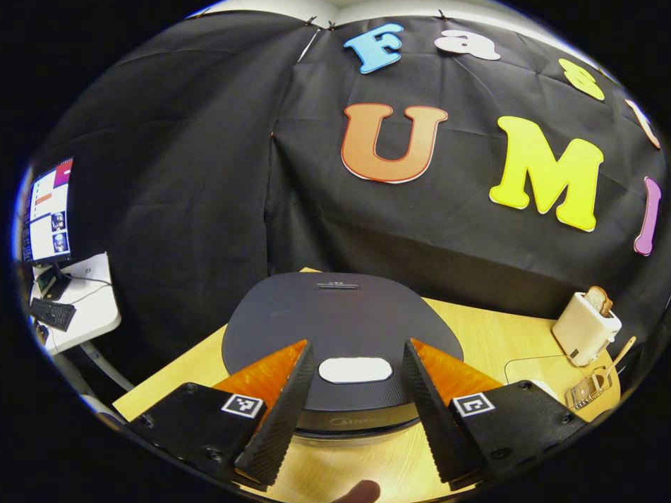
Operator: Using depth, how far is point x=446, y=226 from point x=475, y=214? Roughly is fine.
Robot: Straight line: 9 cm.
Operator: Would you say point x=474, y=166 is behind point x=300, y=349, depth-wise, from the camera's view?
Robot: Yep
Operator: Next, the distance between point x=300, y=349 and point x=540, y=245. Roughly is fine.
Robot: roughly 60 cm
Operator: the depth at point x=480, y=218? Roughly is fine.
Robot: It's 47 cm away.
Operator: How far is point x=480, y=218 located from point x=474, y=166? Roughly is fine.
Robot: 15 cm
